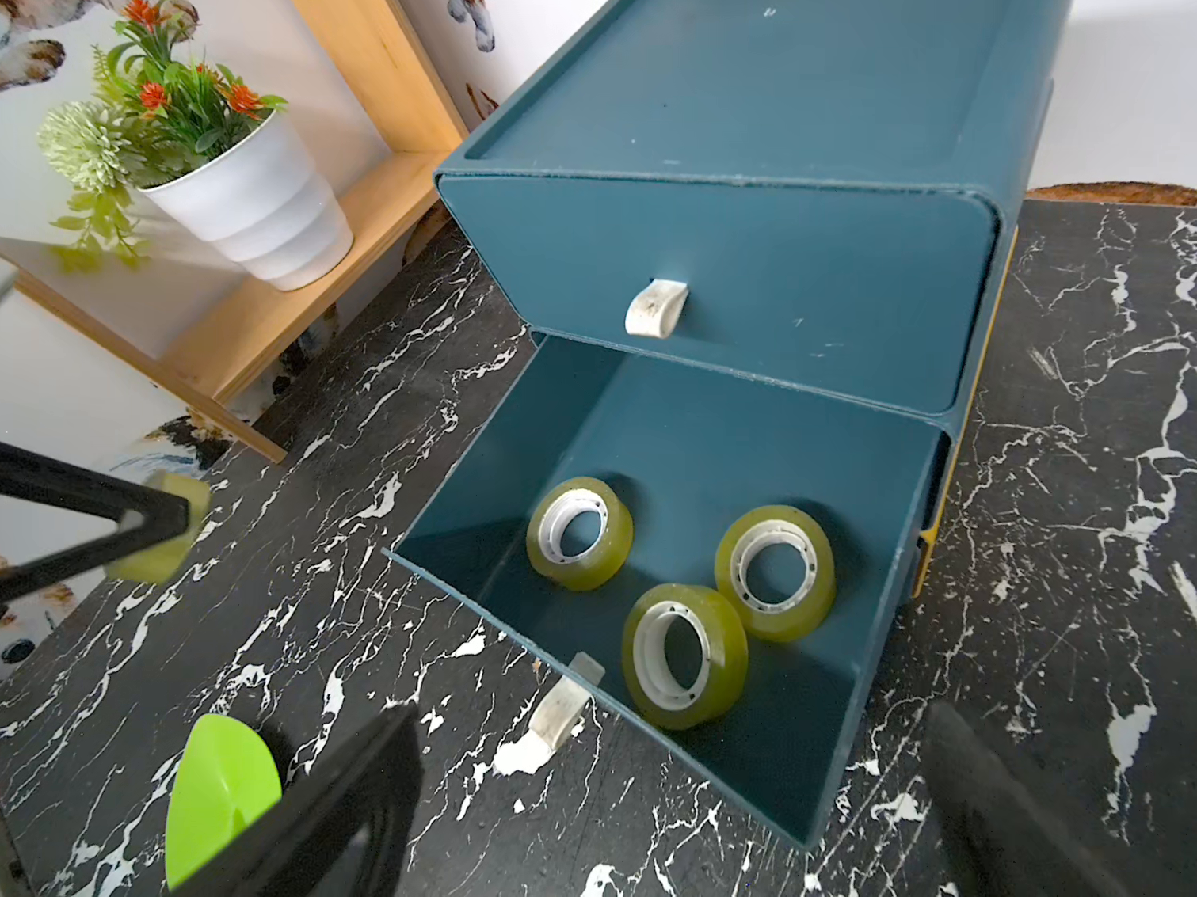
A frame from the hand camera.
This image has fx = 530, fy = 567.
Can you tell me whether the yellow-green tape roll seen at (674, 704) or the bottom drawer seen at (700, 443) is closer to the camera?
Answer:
yellow-green tape roll
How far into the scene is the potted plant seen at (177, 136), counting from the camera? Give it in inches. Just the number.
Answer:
17.5
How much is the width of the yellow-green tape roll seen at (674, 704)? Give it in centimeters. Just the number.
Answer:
4.8
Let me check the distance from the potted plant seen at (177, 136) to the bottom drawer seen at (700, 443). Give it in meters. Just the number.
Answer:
0.520
